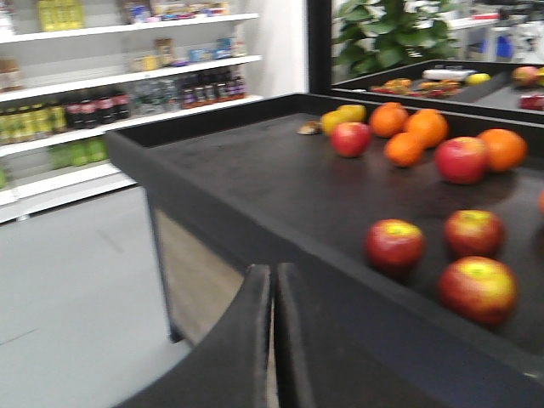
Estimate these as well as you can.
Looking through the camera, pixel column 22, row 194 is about 2.55 m away.
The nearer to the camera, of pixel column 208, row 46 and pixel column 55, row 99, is pixel column 55, row 99.
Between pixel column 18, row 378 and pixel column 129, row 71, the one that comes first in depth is pixel column 18, row 378.
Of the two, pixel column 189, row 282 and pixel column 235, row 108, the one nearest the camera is pixel column 189, row 282.
